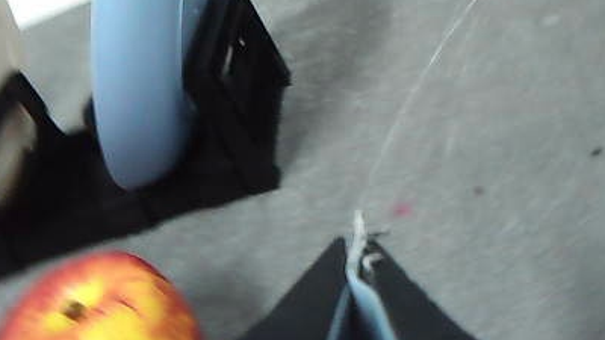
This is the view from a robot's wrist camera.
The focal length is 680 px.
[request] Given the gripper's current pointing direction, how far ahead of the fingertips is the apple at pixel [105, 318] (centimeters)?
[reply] Estimated 8.1 cm.
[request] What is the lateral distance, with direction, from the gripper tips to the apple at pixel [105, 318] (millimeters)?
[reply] Approximately 87 mm left.
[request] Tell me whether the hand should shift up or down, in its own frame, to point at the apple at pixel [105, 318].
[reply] It's down.
